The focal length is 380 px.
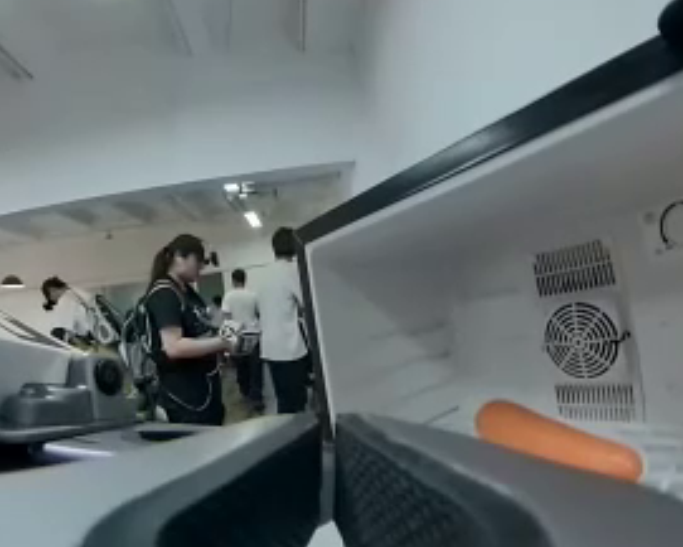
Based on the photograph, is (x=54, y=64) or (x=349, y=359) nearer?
(x=349, y=359)

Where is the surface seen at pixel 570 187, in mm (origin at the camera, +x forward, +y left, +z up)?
(268, -179, 63)

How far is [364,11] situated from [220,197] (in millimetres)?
2645

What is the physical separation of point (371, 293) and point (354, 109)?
9.893ft

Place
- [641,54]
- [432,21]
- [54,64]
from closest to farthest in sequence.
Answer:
1. [641,54]
2. [432,21]
3. [54,64]

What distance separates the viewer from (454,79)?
1600 mm

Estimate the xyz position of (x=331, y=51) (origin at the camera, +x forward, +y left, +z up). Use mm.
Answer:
(3074, 73, 1985)

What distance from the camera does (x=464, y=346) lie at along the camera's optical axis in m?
0.501

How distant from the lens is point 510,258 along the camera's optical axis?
1.437 feet

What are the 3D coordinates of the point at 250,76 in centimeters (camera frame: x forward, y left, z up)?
(294.8, 77.2, 168.4)

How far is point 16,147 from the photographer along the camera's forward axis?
2.595 meters

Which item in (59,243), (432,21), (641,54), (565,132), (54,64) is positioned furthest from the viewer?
(59,243)

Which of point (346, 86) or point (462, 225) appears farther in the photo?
point (346, 86)

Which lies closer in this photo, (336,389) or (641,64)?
(641,64)

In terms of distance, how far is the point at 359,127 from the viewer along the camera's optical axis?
3.104m

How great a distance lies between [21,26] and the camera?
1999mm

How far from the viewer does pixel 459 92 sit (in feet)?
5.196

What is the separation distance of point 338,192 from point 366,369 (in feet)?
11.089

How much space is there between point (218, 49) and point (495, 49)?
2.599 metres

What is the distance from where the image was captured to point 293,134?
3.009 m

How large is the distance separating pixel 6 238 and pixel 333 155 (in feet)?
14.560

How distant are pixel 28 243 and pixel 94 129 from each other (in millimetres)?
2638

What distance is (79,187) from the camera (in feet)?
8.896
